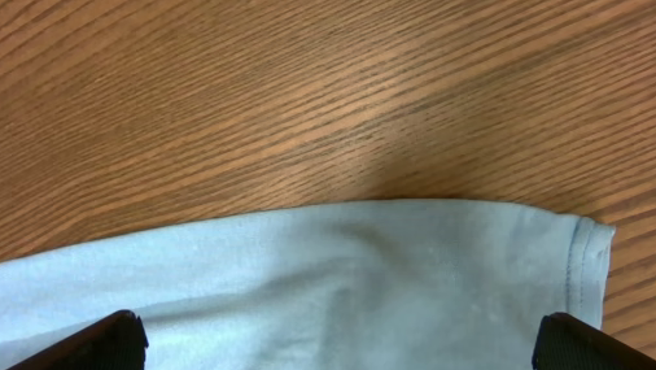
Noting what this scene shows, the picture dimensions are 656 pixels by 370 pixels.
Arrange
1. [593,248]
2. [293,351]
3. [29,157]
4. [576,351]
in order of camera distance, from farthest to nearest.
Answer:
[29,157], [293,351], [593,248], [576,351]

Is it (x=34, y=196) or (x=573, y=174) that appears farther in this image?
(x=34, y=196)

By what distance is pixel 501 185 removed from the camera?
0.696 feet

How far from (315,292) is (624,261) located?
15.8 centimetres

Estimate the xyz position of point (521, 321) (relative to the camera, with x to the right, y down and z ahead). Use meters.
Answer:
(0.100, 0.070, 0.212)

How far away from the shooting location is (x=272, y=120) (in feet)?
0.751

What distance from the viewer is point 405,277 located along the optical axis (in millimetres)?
221

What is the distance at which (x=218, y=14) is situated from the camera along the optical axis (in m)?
0.230

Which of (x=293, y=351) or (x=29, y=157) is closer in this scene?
(x=293, y=351)

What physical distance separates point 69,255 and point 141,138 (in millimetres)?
82

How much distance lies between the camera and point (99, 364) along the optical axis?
3.13 inches

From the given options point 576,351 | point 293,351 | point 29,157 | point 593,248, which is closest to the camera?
point 576,351

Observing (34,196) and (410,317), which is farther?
(34,196)

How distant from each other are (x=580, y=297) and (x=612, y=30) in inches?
5.24

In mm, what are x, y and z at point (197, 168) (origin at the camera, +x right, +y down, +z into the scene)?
(-73, -9, 237)

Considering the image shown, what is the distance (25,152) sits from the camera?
0.834 ft

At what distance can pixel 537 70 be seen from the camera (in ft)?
0.676

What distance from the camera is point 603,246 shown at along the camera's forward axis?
0.664 ft

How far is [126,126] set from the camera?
243 mm

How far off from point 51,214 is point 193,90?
0.380ft

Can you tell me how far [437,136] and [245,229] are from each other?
11.5 centimetres

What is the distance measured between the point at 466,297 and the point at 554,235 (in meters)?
0.054

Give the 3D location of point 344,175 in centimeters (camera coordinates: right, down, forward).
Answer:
(0.9, -0.5, 22.5)
